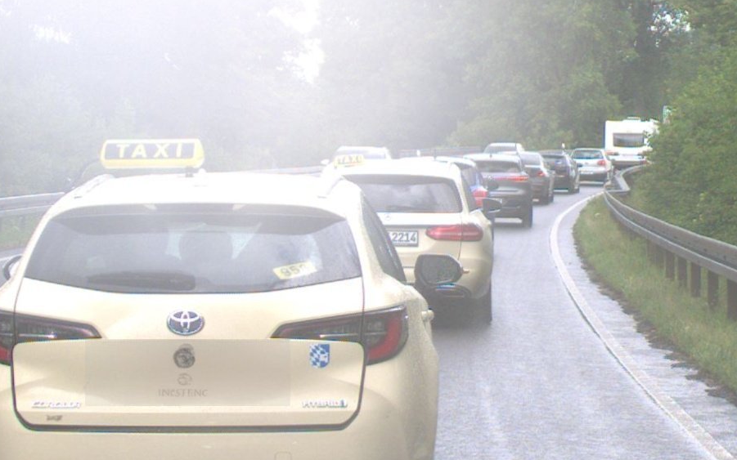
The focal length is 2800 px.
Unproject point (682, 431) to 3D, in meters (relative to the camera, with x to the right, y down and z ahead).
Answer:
(1.78, 1.13, 15.85)

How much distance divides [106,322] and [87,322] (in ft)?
0.25

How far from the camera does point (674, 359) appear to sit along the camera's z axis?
20.9 meters

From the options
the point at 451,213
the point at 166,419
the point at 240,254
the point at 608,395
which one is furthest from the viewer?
the point at 451,213

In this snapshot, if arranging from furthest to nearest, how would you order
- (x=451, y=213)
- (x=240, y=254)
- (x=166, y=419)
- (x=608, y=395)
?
(x=451, y=213) → (x=608, y=395) → (x=240, y=254) → (x=166, y=419)

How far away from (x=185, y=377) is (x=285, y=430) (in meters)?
0.38

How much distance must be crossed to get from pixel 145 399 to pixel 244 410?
338mm

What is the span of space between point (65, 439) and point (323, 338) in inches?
36.9

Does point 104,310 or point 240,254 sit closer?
point 104,310

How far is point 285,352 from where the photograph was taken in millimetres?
9512

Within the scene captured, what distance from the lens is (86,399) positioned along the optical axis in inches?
374

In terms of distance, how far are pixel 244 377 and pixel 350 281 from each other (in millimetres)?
2032

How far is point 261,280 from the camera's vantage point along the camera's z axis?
991 centimetres

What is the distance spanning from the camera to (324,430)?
9.48 meters

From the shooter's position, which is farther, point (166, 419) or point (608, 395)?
point (608, 395)

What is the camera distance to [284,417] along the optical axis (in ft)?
31.3

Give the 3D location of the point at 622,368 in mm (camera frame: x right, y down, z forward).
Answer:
(1814, 983, 20017)

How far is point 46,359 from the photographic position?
957 centimetres

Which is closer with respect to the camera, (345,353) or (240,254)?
(345,353)

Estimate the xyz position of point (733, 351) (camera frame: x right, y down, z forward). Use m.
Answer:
(2.64, 0.88, 20.25)

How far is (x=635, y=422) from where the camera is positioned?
1594cm

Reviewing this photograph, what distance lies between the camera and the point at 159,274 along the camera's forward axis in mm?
10987

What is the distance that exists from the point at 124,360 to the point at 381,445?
3.01 feet
